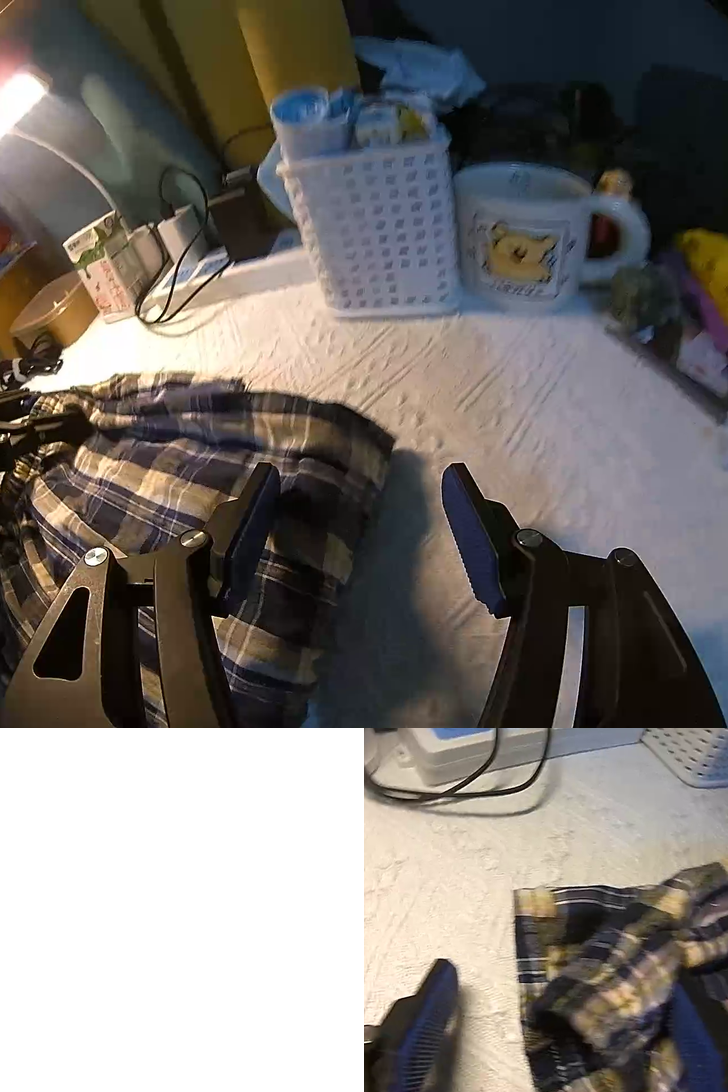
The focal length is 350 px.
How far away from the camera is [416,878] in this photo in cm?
15.4

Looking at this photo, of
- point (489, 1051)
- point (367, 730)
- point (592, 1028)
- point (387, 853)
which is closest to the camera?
point (592, 1028)

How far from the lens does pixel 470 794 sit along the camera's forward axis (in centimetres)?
18.0

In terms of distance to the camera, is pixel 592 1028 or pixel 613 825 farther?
pixel 613 825

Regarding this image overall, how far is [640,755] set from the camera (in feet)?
0.816

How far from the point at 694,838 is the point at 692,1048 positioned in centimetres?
16.1

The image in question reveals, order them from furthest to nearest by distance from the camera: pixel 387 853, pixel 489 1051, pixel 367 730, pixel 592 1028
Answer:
pixel 367 730
pixel 387 853
pixel 489 1051
pixel 592 1028

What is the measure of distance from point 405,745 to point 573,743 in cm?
11.4

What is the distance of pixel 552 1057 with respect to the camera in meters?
0.115

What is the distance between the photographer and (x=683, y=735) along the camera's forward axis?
0.736 ft

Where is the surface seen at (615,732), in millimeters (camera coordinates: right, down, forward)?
(52, -133, 234)

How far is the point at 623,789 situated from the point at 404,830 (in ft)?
0.471

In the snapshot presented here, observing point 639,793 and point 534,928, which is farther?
point 639,793

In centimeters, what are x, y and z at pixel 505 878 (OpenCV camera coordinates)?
(-1.9, -1.5, 16.5)

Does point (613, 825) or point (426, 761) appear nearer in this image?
point (426, 761)

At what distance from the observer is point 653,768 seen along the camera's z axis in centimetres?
24.3

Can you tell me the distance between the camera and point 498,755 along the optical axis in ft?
0.626

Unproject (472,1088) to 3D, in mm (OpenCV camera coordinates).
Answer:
(-27, 66, 115)

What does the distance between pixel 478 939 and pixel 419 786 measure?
0.100 metres

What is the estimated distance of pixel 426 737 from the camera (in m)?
0.170

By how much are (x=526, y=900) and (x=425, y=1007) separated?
0.067m

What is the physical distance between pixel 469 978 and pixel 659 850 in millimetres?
131

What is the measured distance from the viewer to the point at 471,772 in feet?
0.617
